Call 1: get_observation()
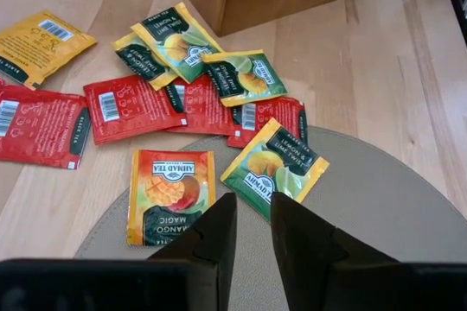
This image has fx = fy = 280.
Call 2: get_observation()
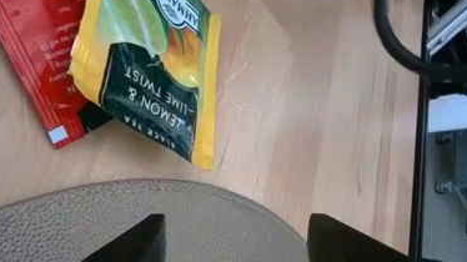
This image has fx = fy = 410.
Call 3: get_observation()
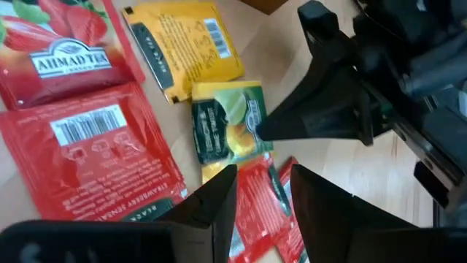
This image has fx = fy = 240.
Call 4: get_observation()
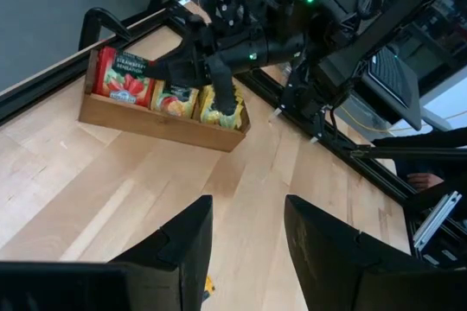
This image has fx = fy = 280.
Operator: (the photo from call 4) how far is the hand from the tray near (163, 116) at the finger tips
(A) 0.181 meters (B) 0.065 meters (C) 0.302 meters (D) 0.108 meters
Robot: (C) 0.302 meters
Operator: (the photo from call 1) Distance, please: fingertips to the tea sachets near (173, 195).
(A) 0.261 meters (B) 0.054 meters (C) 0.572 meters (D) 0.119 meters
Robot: (D) 0.119 meters
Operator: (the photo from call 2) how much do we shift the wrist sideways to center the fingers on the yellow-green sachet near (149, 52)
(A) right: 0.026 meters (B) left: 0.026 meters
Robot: (B) left: 0.026 meters
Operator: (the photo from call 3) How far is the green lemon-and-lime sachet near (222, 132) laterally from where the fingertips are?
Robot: left: 0.020 meters
